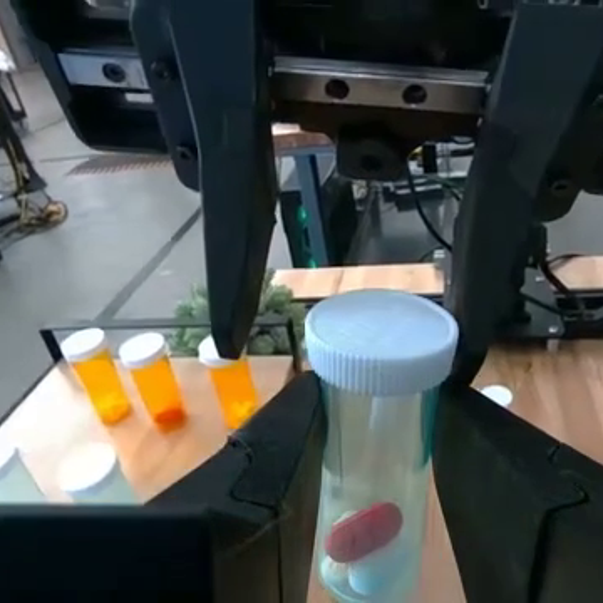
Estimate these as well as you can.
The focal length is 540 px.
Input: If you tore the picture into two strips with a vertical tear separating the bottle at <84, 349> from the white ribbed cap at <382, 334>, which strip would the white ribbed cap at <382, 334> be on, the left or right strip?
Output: right
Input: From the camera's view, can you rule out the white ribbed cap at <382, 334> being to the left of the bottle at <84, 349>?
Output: yes
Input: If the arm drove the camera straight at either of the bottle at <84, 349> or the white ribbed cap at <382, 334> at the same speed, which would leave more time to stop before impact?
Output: the bottle
